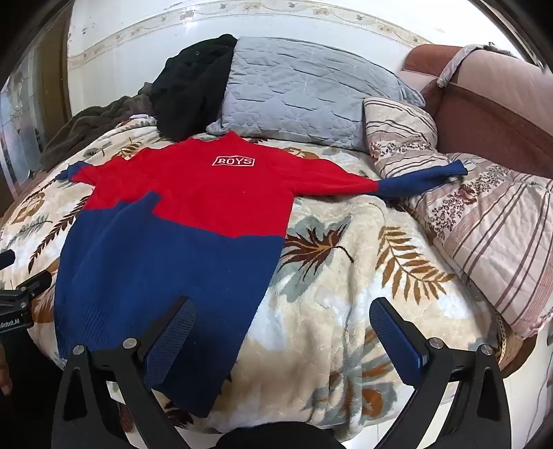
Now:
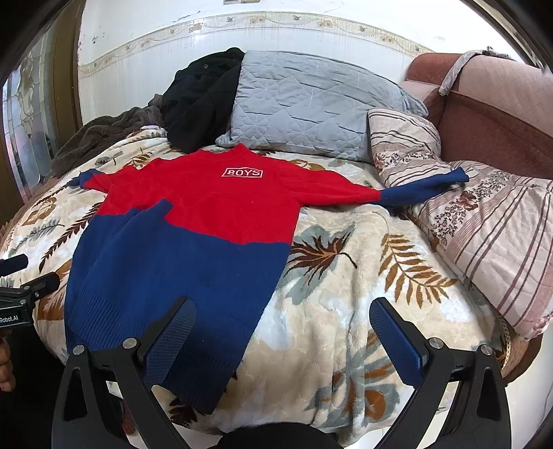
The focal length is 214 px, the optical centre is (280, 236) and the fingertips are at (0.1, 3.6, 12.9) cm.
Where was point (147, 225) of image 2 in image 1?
[135, 220]
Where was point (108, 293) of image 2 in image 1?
[96, 294]
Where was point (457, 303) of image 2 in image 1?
[455, 299]
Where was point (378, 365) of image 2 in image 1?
[376, 364]
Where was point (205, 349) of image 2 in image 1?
[197, 351]
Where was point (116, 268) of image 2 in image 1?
[103, 267]
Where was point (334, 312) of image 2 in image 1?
[331, 310]
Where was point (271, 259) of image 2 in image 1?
[264, 254]
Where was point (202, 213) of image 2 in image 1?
[192, 205]
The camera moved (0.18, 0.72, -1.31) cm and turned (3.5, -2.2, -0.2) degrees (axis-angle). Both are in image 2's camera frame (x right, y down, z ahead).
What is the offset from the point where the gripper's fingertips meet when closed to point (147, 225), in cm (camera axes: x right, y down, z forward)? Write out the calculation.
Same point in image 1: (135, 220)
Lens distortion: too large to triangulate
Depth ≈ 26.2 cm
Right of the camera ≈ -19.0 cm
Down from the camera ≈ -1.5 cm
From the fingertips = (right, down, depth) - fingertips = (-19.0, -1.5, 26.2) - (0.1, 3.6, 12.9) = (-19.1, -5.1, 13.3) cm
Would the fingertips close on that exact spot? no
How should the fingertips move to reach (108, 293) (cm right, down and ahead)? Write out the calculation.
Same point in image 1: (96, 294)
Lens distortion: too large to triangulate
Depth ≈ 17.2 cm
Right of the camera ≈ -19.0 cm
Down from the camera ≈ 6.3 cm
From the fingertips = (right, down, depth) - fingertips = (-19.0, 6.3, 17.2) - (0.1, 3.6, 12.9) = (-19.1, 2.7, 4.3) cm
Would the fingertips close on that exact spot? no
